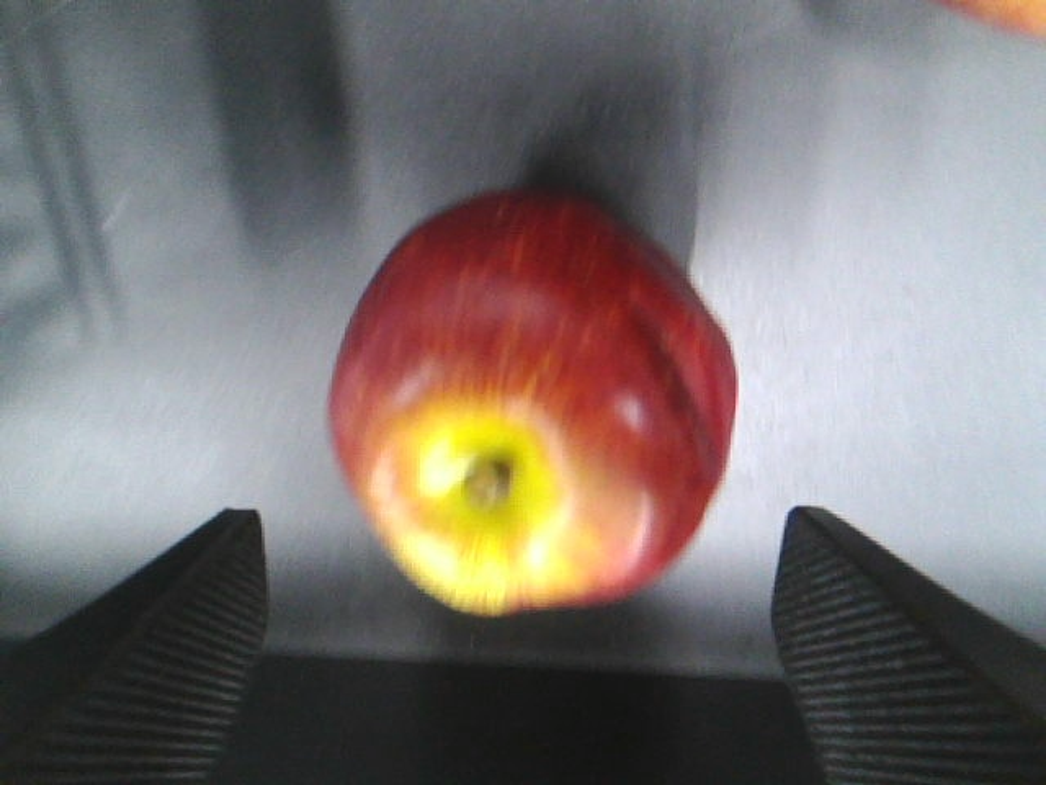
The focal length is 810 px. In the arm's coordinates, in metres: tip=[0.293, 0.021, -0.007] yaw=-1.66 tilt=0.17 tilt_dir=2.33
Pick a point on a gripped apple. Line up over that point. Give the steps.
Gripped apple: pixel (535, 383)
Spot straight below the gripper: (532, 526)
Gap right in the picture ~ -0.001 m
Gap up in the picture ~ 0.025 m
Picture right, in the arm's axes = (cos(yaw), sin(yaw)) = (cos(-1.66), sin(-1.66)) = (-0.089, -0.996)
Picture up, in the arm's axes = (-sin(yaw), cos(yaw)) = (0.996, -0.089)
Move = gap right * picture right + gap up * picture up = -0.001 * (-0.089, -0.996) + 0.025 * (0.996, -0.089) = (0.025, -0.001) m
New position = tip + move = (0.293, 0.021) + (0.025, -0.001) = (0.318, 0.020) m
Distance to move = sqrt(0.025**2 + (-0.001)**2) = 0.025 m
Lined up before moving (within 0.02 m)? 0.025 >= 0.02, so no
